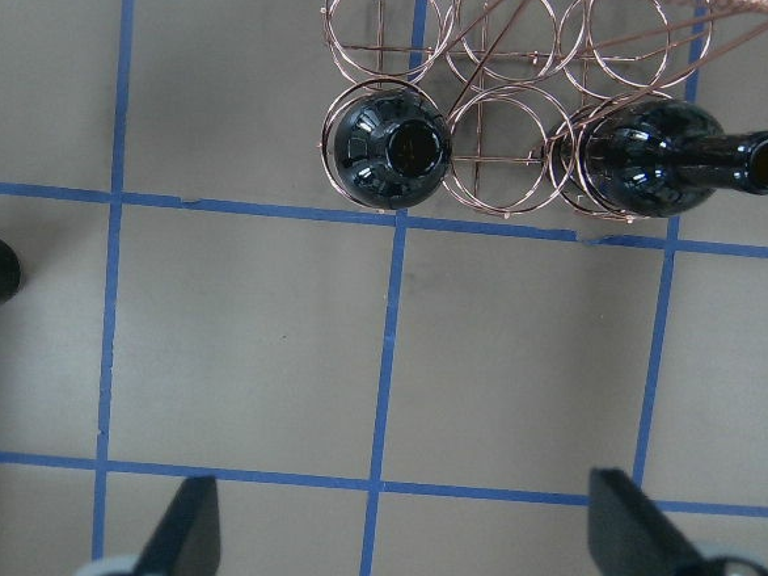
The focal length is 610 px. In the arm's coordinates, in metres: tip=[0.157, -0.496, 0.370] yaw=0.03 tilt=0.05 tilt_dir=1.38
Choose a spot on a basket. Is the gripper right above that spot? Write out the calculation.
Basket: at (510, 38)
Where the gripper would land: (365, 308)
Gap right in the image ≈ 0.127 m
Gap up in the image ≈ 0.226 m
Image right, in the arm's axes = (cos(yaw), sin(yaw)) = (cos(0.03), sin(0.03)) = (1.000, 0.030)
Image up, in the arm's axes = (-sin(yaw), cos(yaw)) = (-0.030, 1.000)
Move = gap right × image right + gap up × image up = 0.127 × (1.000, 0.030) + 0.226 × (-0.030, 1.000) = (0.120, 0.230) m
Goal = tip + move = (0.157, -0.496) + (0.120, 0.230) = (0.277, -0.266) m
Distance to move = √(0.120² + 0.230²) = 0.259 m
Lined up (within 0.02 m)? 0.259 ≥ 0.02, so no
